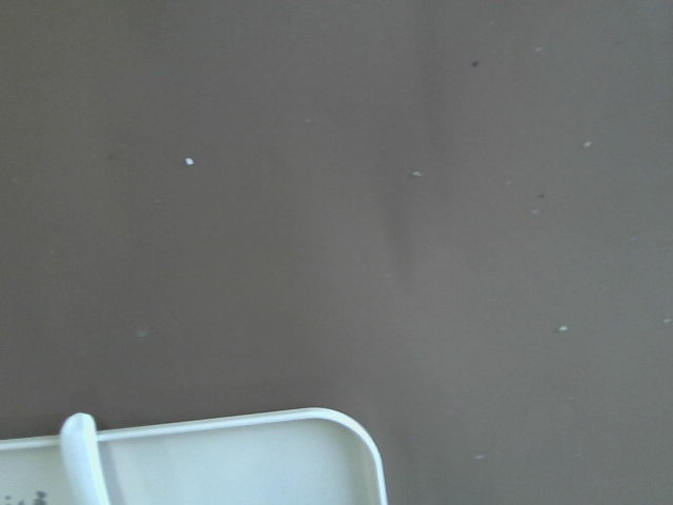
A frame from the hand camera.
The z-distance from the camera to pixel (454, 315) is two hundred fifty-eight millimetres.
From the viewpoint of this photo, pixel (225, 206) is two hundred forty-nine millimetres away.
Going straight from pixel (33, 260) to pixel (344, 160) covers one hundred seventy-one millimetres.
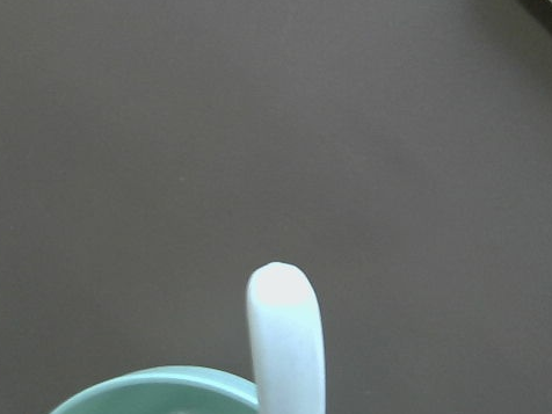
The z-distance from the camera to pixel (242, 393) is one hundred eighty-one millimetres.
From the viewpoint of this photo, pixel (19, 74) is two hundred forty-five millimetres away.
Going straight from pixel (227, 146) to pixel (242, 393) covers one hundred four millimetres.
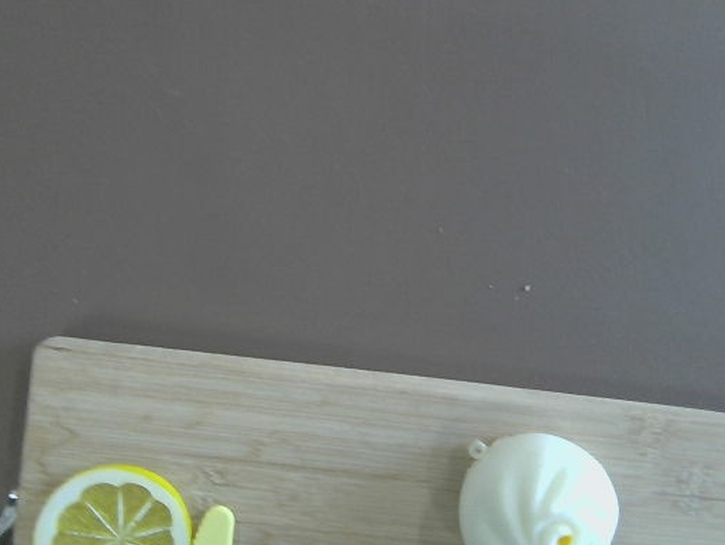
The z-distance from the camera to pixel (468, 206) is two hundred seventy-five millimetres.
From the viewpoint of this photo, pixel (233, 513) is two hundred fifty-five millimetres away.
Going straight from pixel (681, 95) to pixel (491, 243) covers one hundred one millimetres.
